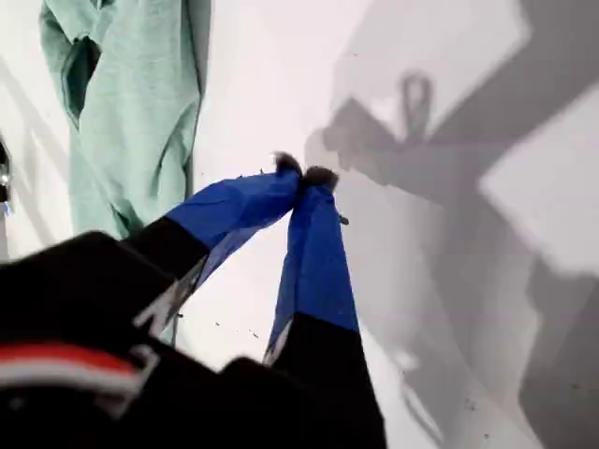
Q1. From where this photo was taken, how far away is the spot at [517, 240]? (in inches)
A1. 5.4 in

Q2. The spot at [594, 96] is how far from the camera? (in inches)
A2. 4.5 in

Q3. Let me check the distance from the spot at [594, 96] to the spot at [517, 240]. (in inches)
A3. 1.7 in

